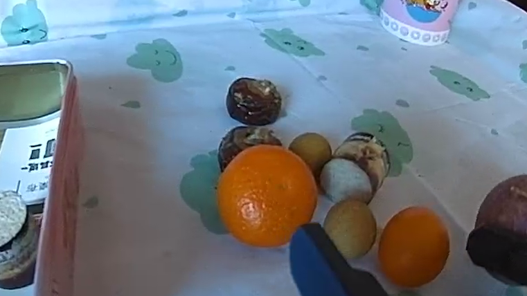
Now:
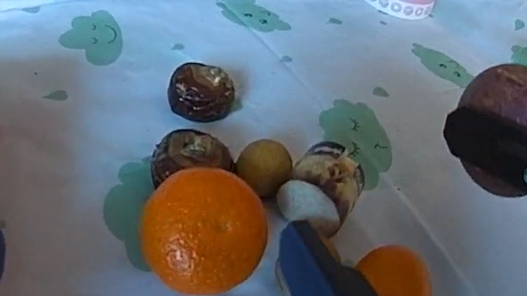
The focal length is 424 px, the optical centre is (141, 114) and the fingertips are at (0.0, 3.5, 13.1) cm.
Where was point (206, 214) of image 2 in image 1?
[271, 175]
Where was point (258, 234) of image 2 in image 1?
[311, 195]
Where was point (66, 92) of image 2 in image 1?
[138, 102]
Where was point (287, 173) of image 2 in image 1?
[328, 156]
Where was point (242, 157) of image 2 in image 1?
[291, 146]
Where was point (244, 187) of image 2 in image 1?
[298, 159]
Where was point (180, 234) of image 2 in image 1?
[252, 190]
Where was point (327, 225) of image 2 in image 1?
[362, 195]
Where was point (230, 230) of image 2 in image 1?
[290, 188]
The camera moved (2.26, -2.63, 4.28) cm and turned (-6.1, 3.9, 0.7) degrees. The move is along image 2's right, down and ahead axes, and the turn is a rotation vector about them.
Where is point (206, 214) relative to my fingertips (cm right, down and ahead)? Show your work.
Same point in image 1: (271, 175)
Lens distortion: small
Corrected for the turn = (271, 175) rotated by (6.1, -3.9, -0.7) degrees = (239, 127)
Disparity in y = 127 - 214 = -87 px
Pixels from centre = 127 - 114 = 13 px
Depth = (focal length * move down - pixels from centre * move ahead) / disparity = (424 * (-2.63) - 13 * 4.28) / (-87) = (-1115.12 - 55.64) / (-87) = -1170.76 / (-87) = 13.5 cm
Right of the camera = (x - centre x) * depth / focal length = (206 - 141) * 13.5 / 424 = 2.1 cm
Down from the camera = (y - centre y) * depth / focal length = (214 - 114) * 13.5 / 424 = 3.2 cm
From the fingertips = (right, down, depth) - fingertips = (2.1, 3.2, 13.5) - (0.0, 3.5, 13.1) = (2.1, -0.3, 0.4) cm
If I closed now, would that point be between the fingertips? maybe
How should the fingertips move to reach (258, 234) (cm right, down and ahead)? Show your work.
Same point in image 1: (311, 195)
Lens distortion: large, but it mostly cancels out here
Corrected for the turn = (311, 195) rotated by (6.1, -3.9, -0.7) degrees = (277, 146)
Disparity in y = 146 - 234 = -88 px
Pixels from centre = 146 - 114 = 32 px
Depth = (focal length * move down - pixels from centre * move ahead) / disparity = (424 * (-2.63) - 32 * 4.28) / (-88) = (-1115.12 - 136.96) / (-88) = -1252.08 / (-88) = 14.2 cm
Right of the camera ≈ 4.2 cm
Down from the camera ≈ 4.3 cm
From the fingertips = (right, down, depth) - fingertips = (4.2, 4.3, 14.2) - (0.0, 3.5, 13.1) = (4.2, 0.8, 1.1) cm
If I closed now, would that point be between the fingertips? maybe
